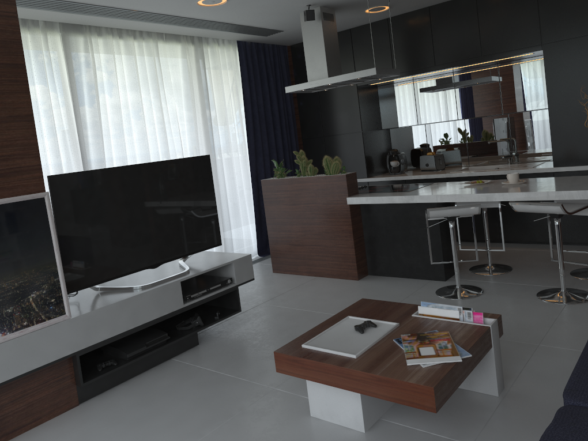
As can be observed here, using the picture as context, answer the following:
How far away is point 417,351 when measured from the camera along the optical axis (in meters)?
2.24

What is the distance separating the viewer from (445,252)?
4316mm

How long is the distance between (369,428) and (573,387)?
88cm

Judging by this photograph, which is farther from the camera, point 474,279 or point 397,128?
point 397,128

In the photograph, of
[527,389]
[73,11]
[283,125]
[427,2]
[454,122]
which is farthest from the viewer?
[283,125]

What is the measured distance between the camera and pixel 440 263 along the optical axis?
4170 mm

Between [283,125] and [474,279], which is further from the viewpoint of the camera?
[283,125]

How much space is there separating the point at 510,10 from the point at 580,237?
2.25m

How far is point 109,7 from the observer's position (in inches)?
154

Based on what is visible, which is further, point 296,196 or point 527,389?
point 296,196

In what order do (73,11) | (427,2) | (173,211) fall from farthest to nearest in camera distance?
1. (427,2)
2. (73,11)
3. (173,211)

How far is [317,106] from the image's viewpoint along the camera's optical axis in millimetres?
6375

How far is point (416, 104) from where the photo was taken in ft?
19.8

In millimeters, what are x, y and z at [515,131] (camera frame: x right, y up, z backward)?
(2455, 985, -5590)

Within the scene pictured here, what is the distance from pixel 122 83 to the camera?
4.73 m

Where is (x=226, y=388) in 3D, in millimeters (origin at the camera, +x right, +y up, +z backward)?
(-376, -926, -2922)

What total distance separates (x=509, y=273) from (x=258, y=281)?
7.44 feet

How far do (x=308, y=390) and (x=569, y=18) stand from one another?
4065mm

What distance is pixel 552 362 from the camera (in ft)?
8.96

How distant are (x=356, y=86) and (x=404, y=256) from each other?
242 cm

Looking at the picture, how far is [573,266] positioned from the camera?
426 cm

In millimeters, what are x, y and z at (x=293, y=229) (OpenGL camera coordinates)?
(-8, -82, -5007)

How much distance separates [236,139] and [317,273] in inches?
76.2
